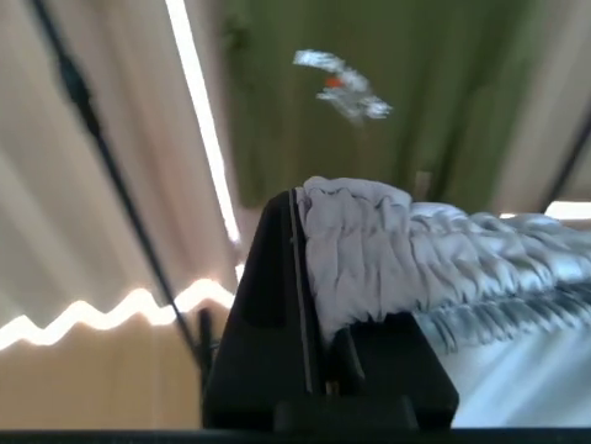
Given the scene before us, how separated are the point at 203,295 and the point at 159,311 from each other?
135mm

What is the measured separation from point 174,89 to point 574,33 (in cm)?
74.8

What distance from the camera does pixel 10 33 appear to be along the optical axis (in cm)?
57.0

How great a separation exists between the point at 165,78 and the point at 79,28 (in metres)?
0.143

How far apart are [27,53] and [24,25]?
4.2cm

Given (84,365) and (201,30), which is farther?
(84,365)

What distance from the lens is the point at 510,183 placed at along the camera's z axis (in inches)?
40.19

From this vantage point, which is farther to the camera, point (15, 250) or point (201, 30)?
point (15, 250)

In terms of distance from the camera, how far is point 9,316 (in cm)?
102.9

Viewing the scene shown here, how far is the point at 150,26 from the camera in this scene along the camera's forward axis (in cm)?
60.3

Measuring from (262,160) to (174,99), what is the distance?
0.684ft

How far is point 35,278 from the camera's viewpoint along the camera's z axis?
3.123 feet

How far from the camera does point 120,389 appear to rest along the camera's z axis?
0.969 meters

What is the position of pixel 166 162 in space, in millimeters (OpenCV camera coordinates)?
(-259, -120, 788)

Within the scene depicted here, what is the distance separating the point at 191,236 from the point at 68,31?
489 millimetres

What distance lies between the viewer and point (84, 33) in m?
0.598

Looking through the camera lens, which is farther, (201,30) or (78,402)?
(78,402)

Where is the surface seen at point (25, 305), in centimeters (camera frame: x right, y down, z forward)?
(-71.4, 22.0, 100.7)

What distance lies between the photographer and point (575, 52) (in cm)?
79.9

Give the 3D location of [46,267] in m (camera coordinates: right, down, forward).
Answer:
(-0.604, 0.109, 0.929)

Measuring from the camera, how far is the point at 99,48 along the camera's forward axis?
619 mm
